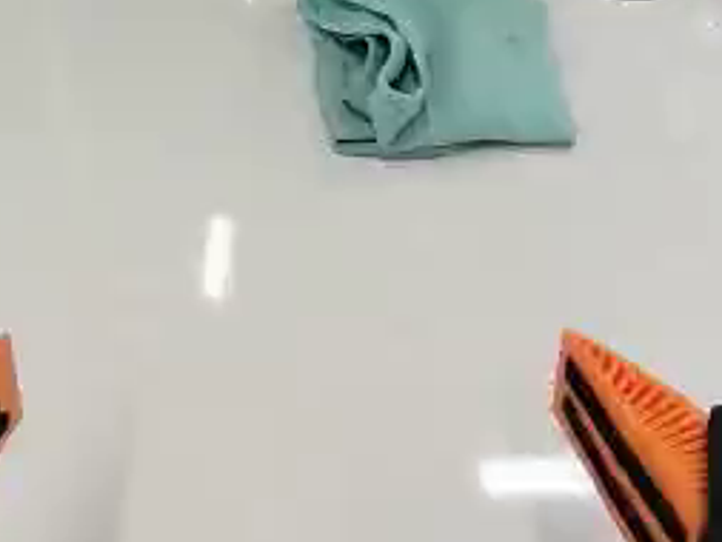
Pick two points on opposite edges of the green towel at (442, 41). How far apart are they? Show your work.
Physical size ~ 16.2 cm
Endpoints: (313, 51), (550, 33)
Size in pixels = sqrt((550 - 313)**2 + (51 - 33)**2) = 238 px
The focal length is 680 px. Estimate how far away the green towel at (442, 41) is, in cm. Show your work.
Distance = focal length * physical size / size in pixels = 680 * 16.2 / 238 = 46.3 cm
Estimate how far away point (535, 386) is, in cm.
27.6
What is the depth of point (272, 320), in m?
0.30
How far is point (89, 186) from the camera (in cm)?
37.6
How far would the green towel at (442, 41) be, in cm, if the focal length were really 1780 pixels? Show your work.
Distance = focal length * physical size / size in pixels = 1780 * 16.2 / 238 = 121.2 cm
